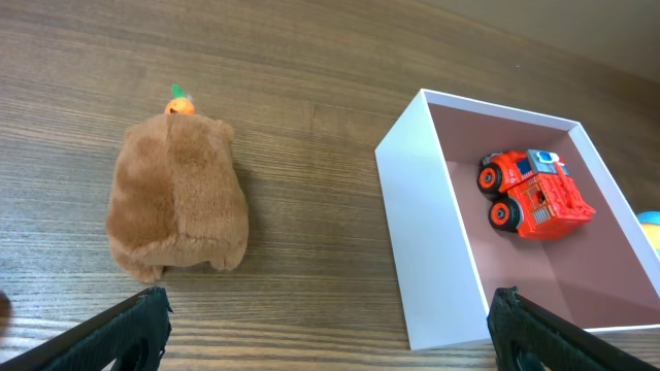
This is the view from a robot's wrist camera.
> Should the brown plush toy near (177, 215) be slid right or left to be centred horizontally, assuming the camera doesn't move? Answer in JSON.
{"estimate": "right"}
> quick one: does the box near (588, 273) have to move left or right to line up with the gripper? Answer in JSON.
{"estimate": "left"}
> With the camera as the reference point, is the brown plush toy near (177, 215) closer or farther than the box near (588, 273)? Answer in JSON.
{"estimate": "closer"}
> For the truck near (539, 207) to end up at the brown plush toy near (177, 215), does it shift right or left? Answer in JSON.
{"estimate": "left"}
> The brown plush toy near (177, 215) is the goal; which way does the truck near (539, 207) move relative to the camera: farther or closer? Answer in JSON.
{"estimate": "closer"}
> Which way does the truck near (539, 207) have to go in the picture to reach the box near (588, 273)? Up or down? Answer in JSON.
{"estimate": "down"}
> Tell me whether the box near (588, 273) needs to go down or up in the image to reach the brown plush toy near (177, 215). Answer in JSON.
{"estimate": "up"}
